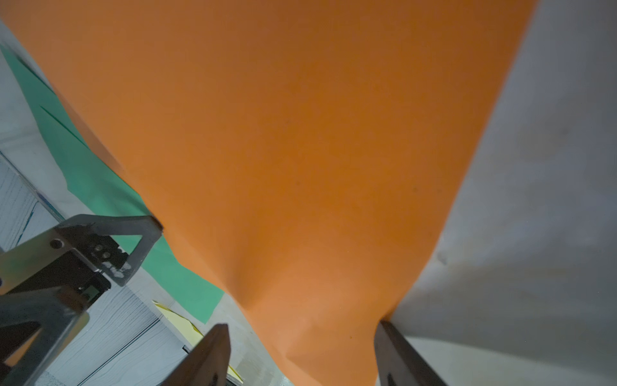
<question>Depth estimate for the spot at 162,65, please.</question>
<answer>6.9 cm.</answer>
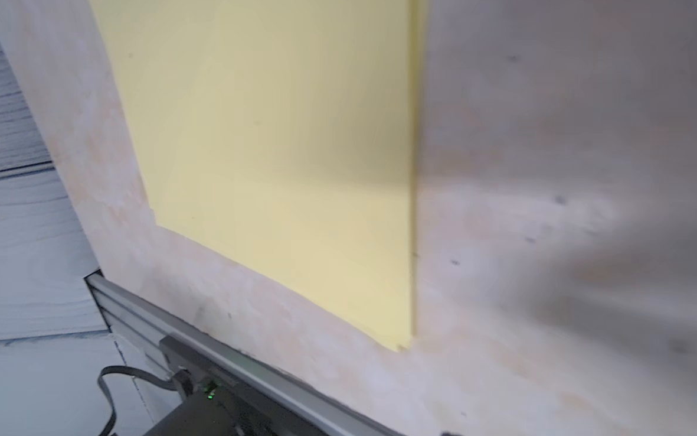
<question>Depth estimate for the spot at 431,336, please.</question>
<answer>13.6 cm.</answer>
